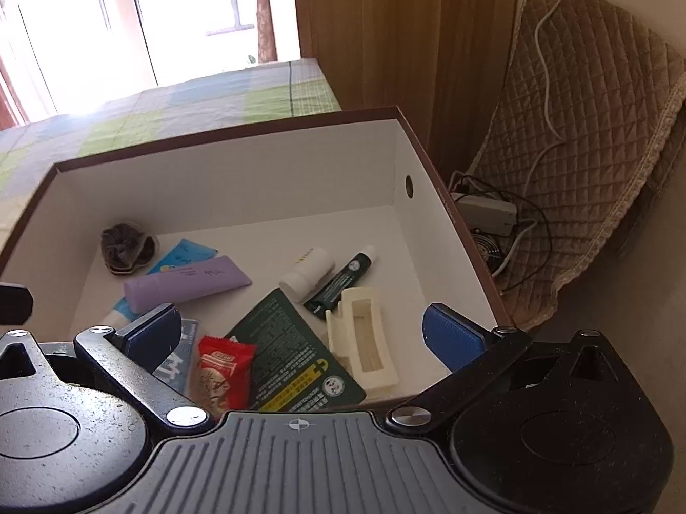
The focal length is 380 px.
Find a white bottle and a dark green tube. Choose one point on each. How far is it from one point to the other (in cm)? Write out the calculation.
White bottle: pixel (307, 272), depth ≈ 31.9 cm
Dark green tube: pixel (343, 280), depth ≈ 32.3 cm
Gap across the image ≈ 3.2 cm
Depth gap = 32.3 − 31.9 = 0.4 cm
Total distance = √(gap across the image² + depth gap²) = √(3.2² + 0.4²) = 3.2 cm
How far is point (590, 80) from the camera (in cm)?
46.9
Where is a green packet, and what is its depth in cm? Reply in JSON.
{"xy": [295, 357], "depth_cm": 25.4}
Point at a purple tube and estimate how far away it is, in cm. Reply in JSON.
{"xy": [187, 284], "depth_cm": 31.0}
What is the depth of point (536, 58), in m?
0.595
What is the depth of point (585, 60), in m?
0.469
